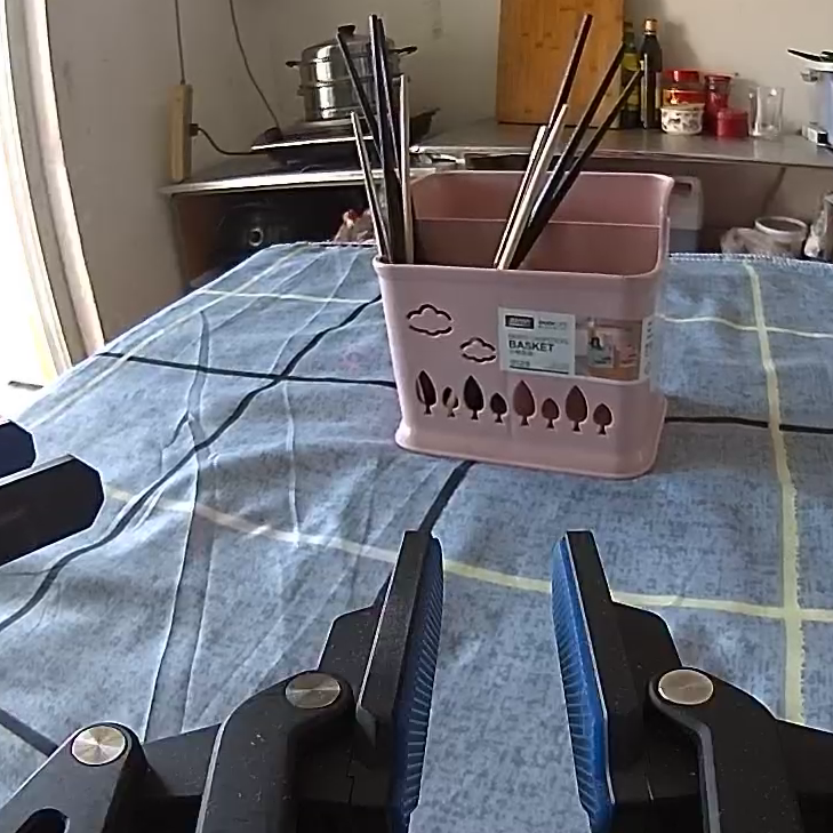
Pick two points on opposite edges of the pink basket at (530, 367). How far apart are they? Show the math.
True span ≈ 13.9 cm
Edge pixels: (385, 317), (654, 326)
Span in pixels = √((654 - 385)² + (326 - 317)²) = 269 px
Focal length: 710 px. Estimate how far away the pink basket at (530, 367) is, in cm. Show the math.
Depth = focal length · true span / span in pixels = 710 · 13.9 / 269 = 36.7 cm
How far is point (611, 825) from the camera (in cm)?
6.6
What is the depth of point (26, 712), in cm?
21.5
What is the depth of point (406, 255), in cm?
37.4
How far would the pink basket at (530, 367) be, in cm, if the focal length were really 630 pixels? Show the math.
Depth = focal length · true span / span in pixels = 630 · 13.9 / 269 = 32.6 cm
